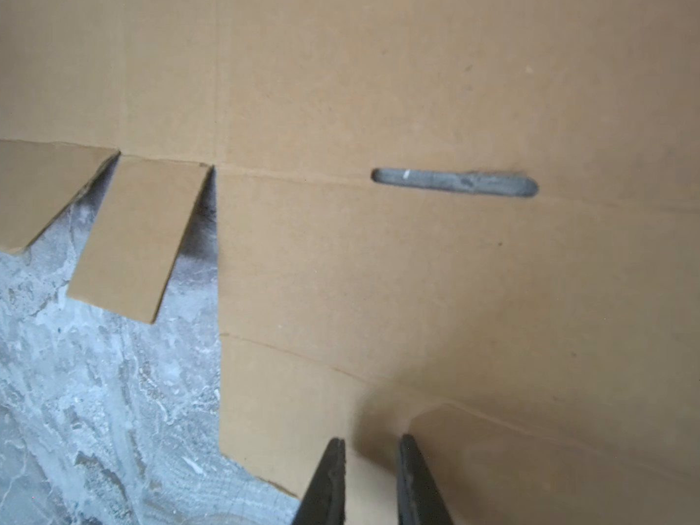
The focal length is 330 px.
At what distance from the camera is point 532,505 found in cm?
8.0

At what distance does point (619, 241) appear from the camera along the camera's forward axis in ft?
0.217

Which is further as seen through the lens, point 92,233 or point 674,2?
point 92,233

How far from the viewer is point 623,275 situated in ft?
0.218

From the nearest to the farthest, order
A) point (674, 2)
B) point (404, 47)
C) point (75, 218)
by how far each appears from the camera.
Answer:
point (674, 2) < point (404, 47) < point (75, 218)

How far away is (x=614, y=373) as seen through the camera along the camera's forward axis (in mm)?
69

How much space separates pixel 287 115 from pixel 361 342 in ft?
0.217

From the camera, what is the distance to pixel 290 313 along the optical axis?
10.7 cm

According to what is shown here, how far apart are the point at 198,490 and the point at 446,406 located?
11.9 centimetres

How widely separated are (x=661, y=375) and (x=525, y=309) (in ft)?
0.095

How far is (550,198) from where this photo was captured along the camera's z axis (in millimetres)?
71

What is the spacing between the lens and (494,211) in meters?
0.077

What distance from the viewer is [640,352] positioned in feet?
0.218

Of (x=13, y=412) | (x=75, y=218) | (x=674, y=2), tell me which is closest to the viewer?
(x=674, y=2)

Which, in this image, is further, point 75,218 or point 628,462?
point 75,218

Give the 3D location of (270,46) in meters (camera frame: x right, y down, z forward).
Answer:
(-0.023, -0.059, 0.098)

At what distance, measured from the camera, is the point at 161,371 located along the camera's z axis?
0.468 ft

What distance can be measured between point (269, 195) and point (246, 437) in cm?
8.4

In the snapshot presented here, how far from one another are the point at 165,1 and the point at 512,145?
0.390ft

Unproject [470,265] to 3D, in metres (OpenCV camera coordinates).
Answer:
(0.030, 0.001, 0.081)

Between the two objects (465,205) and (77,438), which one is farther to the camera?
(77,438)

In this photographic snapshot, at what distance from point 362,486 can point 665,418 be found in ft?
0.269

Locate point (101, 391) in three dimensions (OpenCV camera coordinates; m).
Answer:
(-0.119, 0.059, 0.167)
